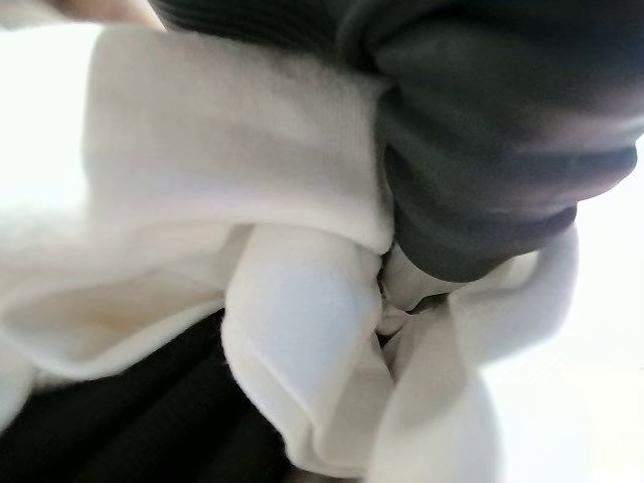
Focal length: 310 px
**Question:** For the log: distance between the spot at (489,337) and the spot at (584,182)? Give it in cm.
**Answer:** 4.6

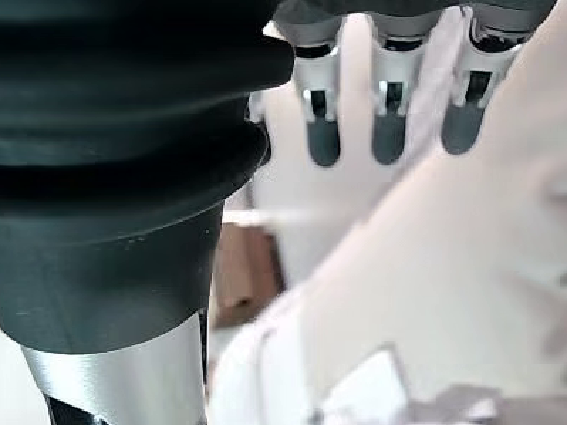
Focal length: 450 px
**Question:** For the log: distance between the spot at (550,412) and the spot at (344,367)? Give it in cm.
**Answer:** 30.0

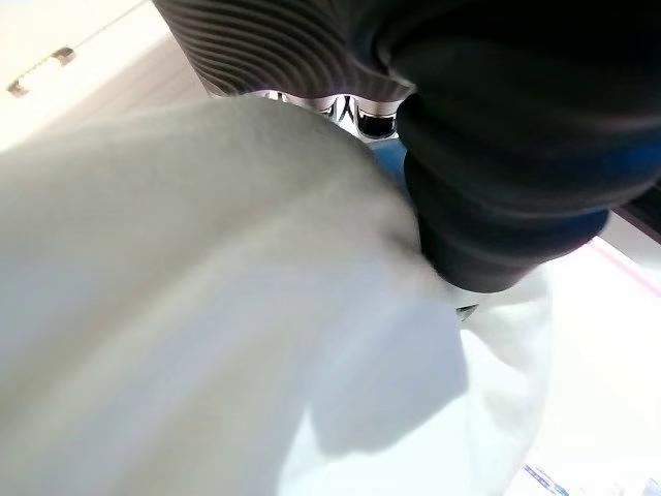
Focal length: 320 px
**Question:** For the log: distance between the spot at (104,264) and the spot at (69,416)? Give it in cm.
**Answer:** 3.3

